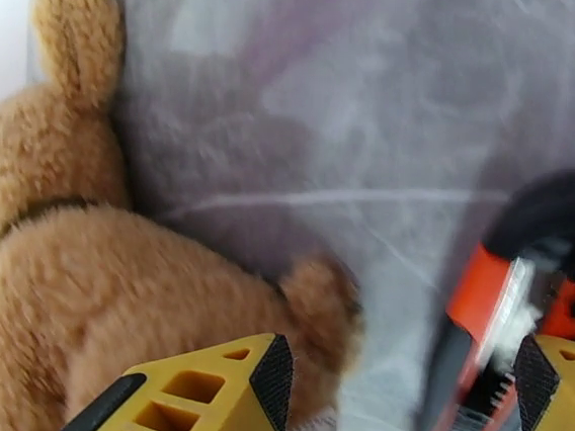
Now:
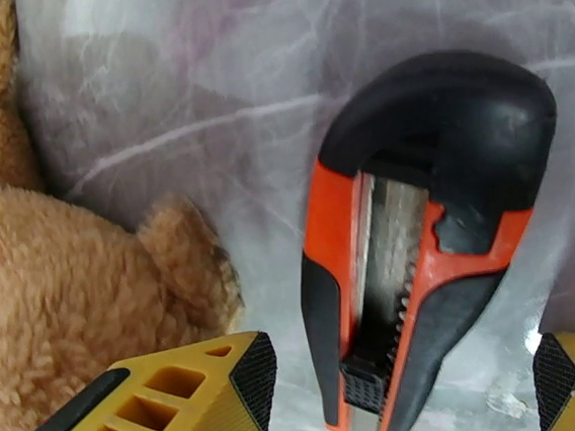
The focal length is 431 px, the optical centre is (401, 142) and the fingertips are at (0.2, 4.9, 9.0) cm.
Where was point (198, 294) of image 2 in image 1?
[336, 344]
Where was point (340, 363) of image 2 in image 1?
[455, 405]
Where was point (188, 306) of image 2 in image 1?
[326, 353]
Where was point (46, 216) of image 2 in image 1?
[164, 248]
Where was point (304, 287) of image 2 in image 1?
[438, 343]
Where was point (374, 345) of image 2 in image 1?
[483, 391]
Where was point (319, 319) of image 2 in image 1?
[445, 369]
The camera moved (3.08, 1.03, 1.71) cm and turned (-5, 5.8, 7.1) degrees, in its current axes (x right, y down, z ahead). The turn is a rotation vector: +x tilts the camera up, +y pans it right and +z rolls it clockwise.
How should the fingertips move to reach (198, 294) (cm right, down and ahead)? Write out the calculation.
Match in image 1: (336, 344)
Lens distortion: too large to triangulate
Estimated depth ≈ 10.6 cm
Right of the camera ≈ -5.8 cm
Down from the camera ≈ 4.4 cm
Offset = (right, down, depth) − fingertips = (-5.8, 4.4, 10.6) − (0.2, 4.9, 9.0) = (-6.0, -0.5, 1.6) cm
Would the fingertips close on that exact spot? no
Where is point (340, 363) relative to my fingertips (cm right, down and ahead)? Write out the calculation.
Match in image 1: (455, 405)
Lens distortion: too large to triangulate
Estimated depth ≈ 9.7 cm
Right of the camera ≈ -1.5 cm
Down from the camera ≈ 5.6 cm
Offset = (right, down, depth) − fingertips = (-1.5, 5.6, 9.7) − (0.2, 4.9, 9.0) = (-1.7, 0.7, 0.7) cm
Would the fingertips close on that exact spot? yes
